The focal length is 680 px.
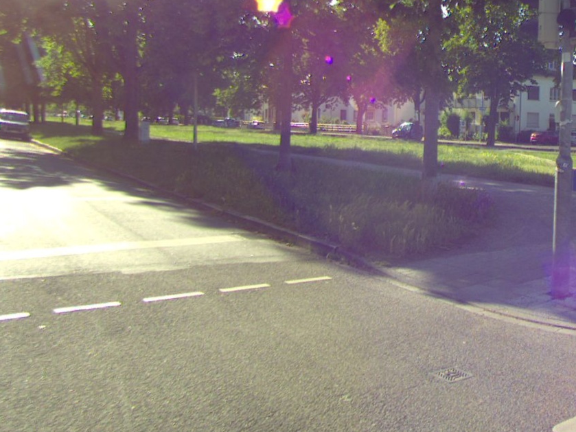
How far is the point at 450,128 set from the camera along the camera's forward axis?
72524 mm

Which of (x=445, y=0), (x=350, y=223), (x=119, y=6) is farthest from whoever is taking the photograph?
(x=119, y=6)

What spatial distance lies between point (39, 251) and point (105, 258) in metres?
0.92

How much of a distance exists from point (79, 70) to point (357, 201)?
40010 millimetres

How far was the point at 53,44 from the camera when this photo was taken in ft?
147

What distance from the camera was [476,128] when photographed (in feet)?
231

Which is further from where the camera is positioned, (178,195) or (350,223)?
(178,195)

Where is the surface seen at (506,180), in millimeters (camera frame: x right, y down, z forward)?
(5081, -751, 15343)

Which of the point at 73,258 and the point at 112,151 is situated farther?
the point at 112,151

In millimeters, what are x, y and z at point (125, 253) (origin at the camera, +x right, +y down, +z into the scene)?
(-1813, 383, 8449)

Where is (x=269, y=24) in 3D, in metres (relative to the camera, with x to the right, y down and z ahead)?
(-0.50, -4.92, 18.21)

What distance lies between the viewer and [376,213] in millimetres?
8931

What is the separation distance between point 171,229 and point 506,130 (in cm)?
6044

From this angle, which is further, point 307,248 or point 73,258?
point 307,248

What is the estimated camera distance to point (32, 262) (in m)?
7.89

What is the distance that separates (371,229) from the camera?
336 inches

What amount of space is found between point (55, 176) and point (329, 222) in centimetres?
1029

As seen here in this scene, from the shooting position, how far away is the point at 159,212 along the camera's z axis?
12035 mm

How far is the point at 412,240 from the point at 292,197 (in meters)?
3.93

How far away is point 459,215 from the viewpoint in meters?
9.82

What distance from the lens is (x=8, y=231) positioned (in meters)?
9.76

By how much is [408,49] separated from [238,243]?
45702mm

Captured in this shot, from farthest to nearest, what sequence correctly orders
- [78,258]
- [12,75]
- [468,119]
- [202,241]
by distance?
[12,75] > [468,119] > [202,241] > [78,258]
